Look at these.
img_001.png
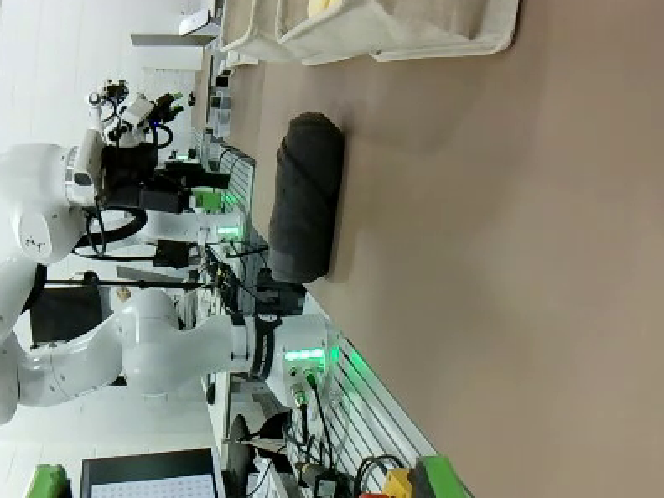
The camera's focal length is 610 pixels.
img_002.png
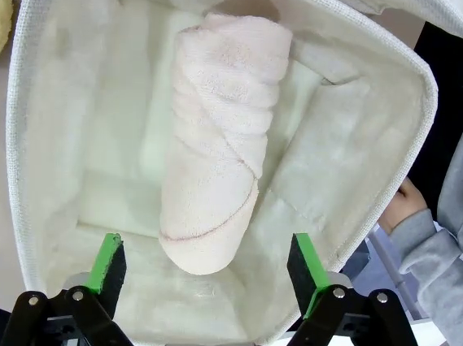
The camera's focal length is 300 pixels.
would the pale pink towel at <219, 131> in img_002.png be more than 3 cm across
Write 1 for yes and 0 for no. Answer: 1
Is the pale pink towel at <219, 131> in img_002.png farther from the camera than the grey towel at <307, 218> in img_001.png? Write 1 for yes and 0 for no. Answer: 0
